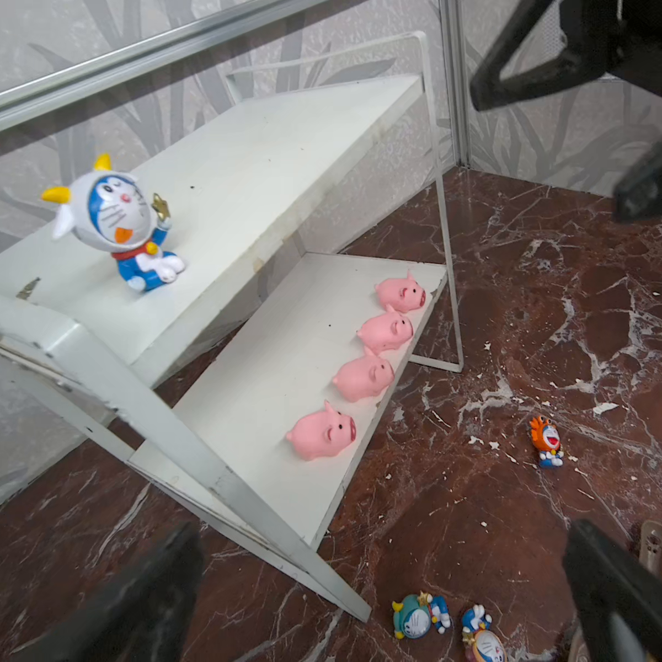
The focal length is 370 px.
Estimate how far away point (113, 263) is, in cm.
18.5
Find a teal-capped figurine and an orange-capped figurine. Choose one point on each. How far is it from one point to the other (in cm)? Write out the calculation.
Teal-capped figurine: pixel (421, 612), depth ≈ 32.3 cm
Orange-capped figurine: pixel (542, 431), depth ≈ 39.8 cm
Offset across the image ≈ 18.8 cm
Depth offset = 39.8 - 32.3 = 7.5 cm
Distance = sqrt(offset across the image^2 + depth offset^2) = sqrt(18.8^2 + 7.5^2) = 20.2 cm
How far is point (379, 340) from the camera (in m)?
0.33
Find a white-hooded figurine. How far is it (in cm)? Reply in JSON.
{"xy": [105, 210], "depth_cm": 13.4}
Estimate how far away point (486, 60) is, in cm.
17.3
